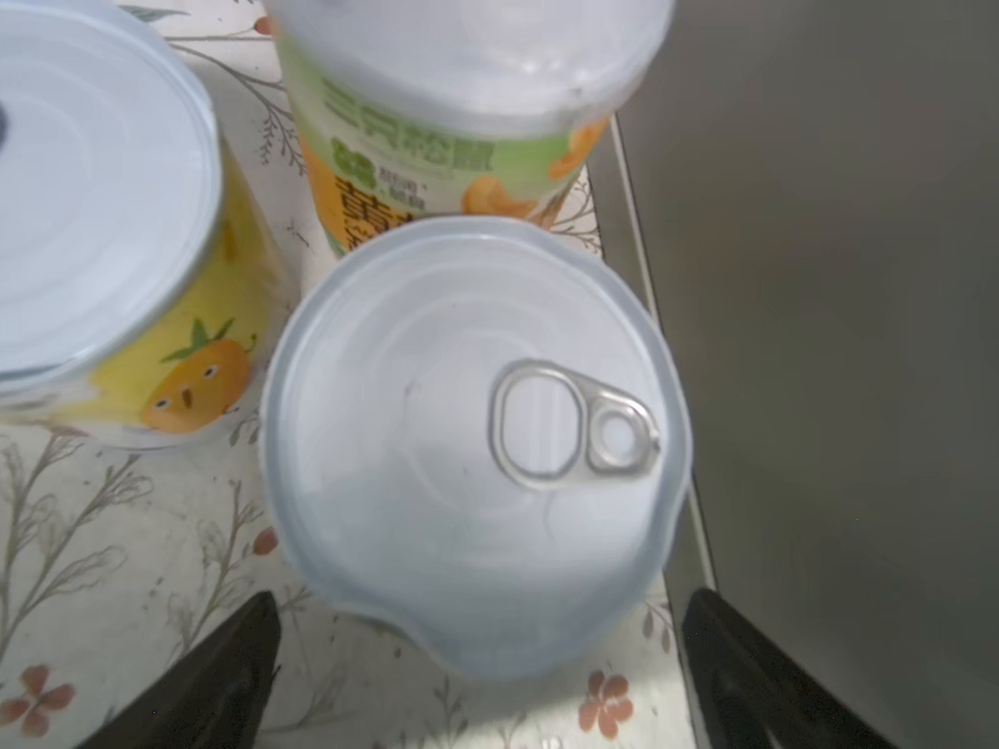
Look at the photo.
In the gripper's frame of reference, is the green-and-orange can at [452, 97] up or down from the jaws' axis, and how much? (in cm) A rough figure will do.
You'd move 9 cm up.
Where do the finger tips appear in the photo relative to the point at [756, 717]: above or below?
The finger tips appear above the point at [756, 717] in the photo.
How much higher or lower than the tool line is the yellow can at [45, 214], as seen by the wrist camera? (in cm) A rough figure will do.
Should be 8 cm up.
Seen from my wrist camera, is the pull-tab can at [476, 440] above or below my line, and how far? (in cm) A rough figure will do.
A correction of 5 cm up.
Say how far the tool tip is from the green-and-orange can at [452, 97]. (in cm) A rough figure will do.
About 10 cm straight-line.
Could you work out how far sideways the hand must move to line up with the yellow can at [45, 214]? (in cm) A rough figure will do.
7 cm to the left.
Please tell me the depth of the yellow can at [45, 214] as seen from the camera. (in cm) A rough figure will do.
7 cm.
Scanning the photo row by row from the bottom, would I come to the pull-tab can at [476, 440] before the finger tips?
No.
